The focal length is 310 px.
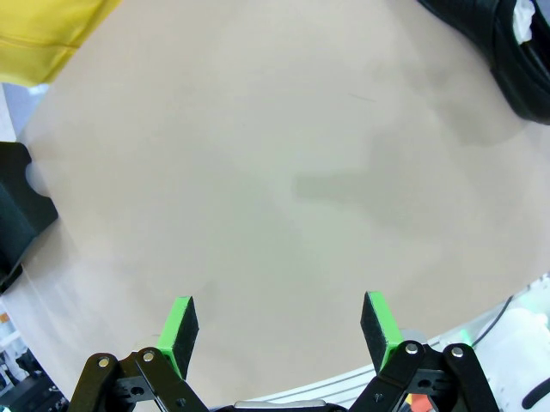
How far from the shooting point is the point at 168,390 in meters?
0.075

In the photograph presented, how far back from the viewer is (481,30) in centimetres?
20.0

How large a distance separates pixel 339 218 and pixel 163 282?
0.832ft

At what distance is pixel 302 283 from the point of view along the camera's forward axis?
35.9cm

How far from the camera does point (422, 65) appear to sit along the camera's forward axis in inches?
10.67

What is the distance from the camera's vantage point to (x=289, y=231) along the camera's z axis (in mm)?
347

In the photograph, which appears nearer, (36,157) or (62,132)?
(62,132)

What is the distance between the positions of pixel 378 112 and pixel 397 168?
6.1 centimetres

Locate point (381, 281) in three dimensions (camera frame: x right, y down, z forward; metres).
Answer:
(0.121, 0.079, 0.336)

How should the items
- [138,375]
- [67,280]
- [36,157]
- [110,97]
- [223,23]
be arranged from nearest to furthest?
[138,375] < [223,23] < [110,97] < [36,157] < [67,280]

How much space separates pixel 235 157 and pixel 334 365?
0.966 ft

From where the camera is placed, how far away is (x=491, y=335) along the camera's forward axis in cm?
40.7

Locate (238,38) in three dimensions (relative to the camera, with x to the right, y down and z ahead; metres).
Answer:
(-0.040, -0.192, 0.308)

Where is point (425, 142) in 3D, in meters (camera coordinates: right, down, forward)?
(0.155, -0.071, 0.290)

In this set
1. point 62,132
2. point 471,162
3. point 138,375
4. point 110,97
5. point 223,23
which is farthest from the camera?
point 62,132

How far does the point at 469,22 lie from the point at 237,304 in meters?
0.411

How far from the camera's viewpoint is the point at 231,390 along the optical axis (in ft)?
1.416

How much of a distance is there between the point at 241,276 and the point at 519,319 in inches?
18.24

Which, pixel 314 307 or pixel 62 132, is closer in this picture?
pixel 314 307

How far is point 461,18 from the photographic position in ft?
0.711

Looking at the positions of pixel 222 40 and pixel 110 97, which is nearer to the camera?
pixel 222 40

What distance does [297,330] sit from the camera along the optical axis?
1.232 feet

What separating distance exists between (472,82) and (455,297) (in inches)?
9.61
